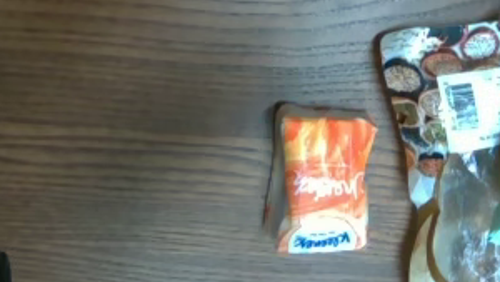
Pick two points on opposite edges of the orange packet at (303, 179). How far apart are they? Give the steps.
Real size ≈ 5.0 cm
Edge pixels: (270, 177), (364, 185)
Size in pixels = sqrt((364 - 270)^2 + (185 - 177)^2) = 94 px
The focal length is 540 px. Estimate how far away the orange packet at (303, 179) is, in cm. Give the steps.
Depth = focal length * real size / size in pixels = 540 * 5.0 / 94 = 28.7 cm
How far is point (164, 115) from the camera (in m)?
0.30
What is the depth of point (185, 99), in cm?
29.7
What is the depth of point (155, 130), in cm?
29.8
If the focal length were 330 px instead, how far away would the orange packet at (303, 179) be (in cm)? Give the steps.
Depth = focal length * real size / size in pixels = 330 * 5.0 / 94 = 17.6 cm
